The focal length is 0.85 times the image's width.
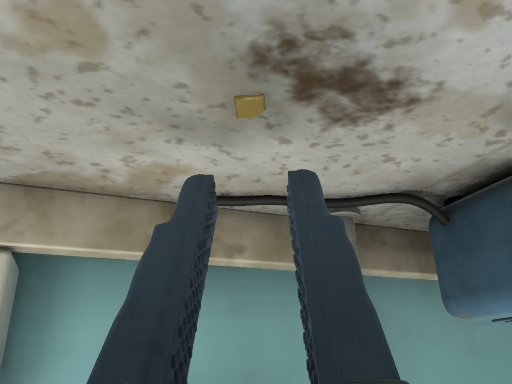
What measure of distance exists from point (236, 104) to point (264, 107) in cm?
1.1

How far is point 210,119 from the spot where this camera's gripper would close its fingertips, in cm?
3.9

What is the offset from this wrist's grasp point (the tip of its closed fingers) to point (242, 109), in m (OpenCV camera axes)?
(-0.004, -0.033, 0.006)

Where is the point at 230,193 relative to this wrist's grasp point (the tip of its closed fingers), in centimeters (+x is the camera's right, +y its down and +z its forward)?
(-1.4, 0.1, 9.0)

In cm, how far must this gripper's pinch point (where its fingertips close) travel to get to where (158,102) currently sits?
5.1

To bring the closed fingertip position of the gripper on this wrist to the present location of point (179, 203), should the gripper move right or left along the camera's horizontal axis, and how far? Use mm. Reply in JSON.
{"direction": "left", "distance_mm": 24}

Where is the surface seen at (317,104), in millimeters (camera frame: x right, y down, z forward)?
(25, -35, 176)

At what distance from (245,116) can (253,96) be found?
0.042 ft

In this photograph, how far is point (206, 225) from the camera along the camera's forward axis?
14.0cm

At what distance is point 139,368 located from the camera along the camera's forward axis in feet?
0.263

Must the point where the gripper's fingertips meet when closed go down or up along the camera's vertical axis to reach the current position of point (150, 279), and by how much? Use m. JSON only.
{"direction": "down", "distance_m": 0.021}

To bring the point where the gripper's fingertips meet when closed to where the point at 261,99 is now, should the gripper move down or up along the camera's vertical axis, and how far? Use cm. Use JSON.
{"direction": "up", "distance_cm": 3.6}

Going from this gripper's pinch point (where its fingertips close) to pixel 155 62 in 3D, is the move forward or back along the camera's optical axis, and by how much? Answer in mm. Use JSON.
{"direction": "back", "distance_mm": 18}

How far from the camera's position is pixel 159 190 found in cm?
25.1

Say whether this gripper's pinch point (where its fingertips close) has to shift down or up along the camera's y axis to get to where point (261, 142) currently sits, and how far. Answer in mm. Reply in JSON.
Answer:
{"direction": "up", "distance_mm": 23}

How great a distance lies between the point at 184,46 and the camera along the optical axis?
14.3 cm

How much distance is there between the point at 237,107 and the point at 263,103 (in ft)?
0.034

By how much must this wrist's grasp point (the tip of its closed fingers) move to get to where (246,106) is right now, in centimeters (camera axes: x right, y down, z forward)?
(-0.2, -3.4, 0.4)

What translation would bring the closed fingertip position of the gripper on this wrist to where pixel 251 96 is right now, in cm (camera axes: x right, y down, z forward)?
(0.0, -3.7, 0.0)

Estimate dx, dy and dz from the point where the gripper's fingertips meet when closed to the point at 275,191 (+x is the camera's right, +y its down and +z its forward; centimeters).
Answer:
(1.3, 0.0, 8.9)
